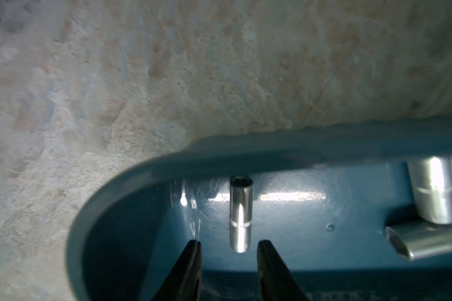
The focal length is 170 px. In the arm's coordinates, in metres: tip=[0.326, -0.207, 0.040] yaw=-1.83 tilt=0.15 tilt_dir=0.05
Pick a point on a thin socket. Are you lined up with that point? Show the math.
Thin socket: at (241, 183)
Where the gripper would land: (230, 222)
Offset right in the picture: about 0.006 m
Offset up in the picture: about 0.027 m
Picture right, in the arm's axes = (cos(yaw), sin(yaw)) = (cos(-1.83), sin(-1.83)) = (-0.256, -0.967)
Picture up, in the arm's axes = (-sin(yaw), cos(yaw)) = (0.967, -0.256)
Move = offset right * picture right + offset up * picture up = 0.006 * (-0.256, -0.967) + 0.027 * (0.967, -0.256) = (0.025, -0.013) m
Goal = tip + move = (0.326, -0.207) + (0.025, -0.013) = (0.351, -0.220) m
Length of the move = sqrt(0.025^2 + (-0.013)^2) = 0.028 m
Lined up (within 0.02 m)? 0.028 >= 0.02, so no
